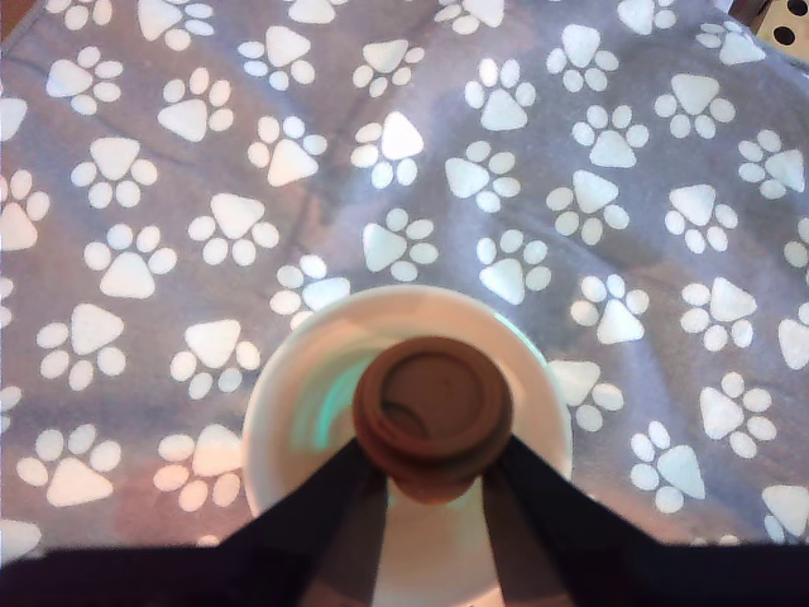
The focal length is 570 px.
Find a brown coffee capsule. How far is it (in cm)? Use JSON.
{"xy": [432, 416], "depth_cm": 9.6}
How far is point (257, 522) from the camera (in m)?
0.088
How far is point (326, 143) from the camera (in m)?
0.242
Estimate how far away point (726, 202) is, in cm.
24.8
